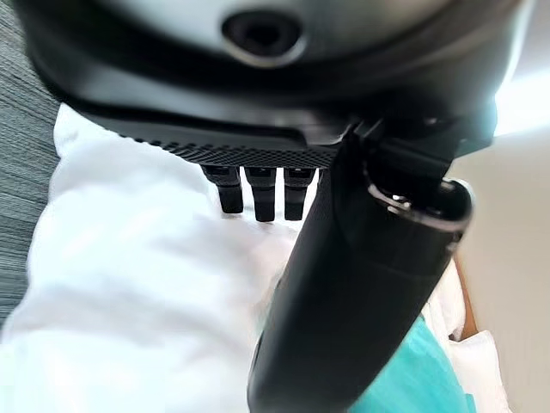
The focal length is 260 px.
Input: Is it the point at <428, 175> or the point at <275, 368> that's closer to the camera?
Output: the point at <428, 175>
Input: Would the point at <267, 192> be more than 36 cm from the camera in this shot?
Output: nope
Input: which is deeper the point at <170, 194> or the point at <404, 315>
Output: the point at <170, 194>
Input: If you measured from the camera, would the point at <131, 146> or the point at <351, 372> be closer?
Output: the point at <351, 372>
Input: Length of the straight line joining the point at <404, 315> and the point at <275, 368> in cm?
Output: approx. 4.5 cm
Input: How far from the point at <131, 146> is the point at <267, 192> in cm?
Output: approx. 13.9 cm
